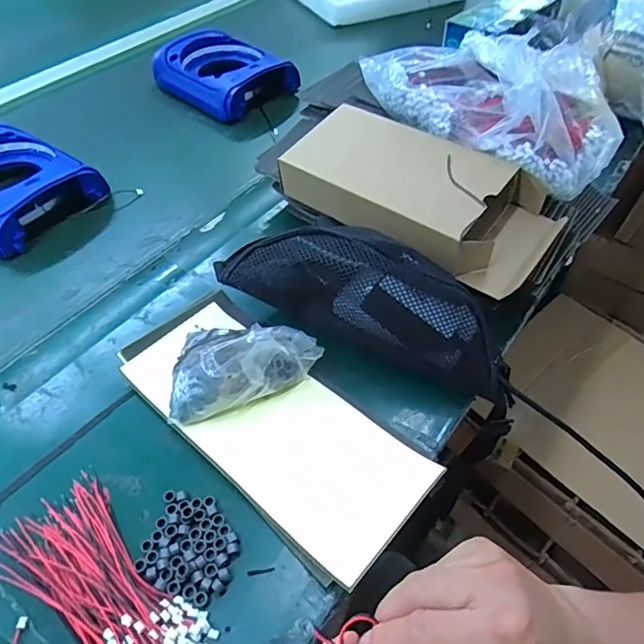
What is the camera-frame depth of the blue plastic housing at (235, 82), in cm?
87.5
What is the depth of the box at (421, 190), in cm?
56.2
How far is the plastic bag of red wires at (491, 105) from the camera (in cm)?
57.8
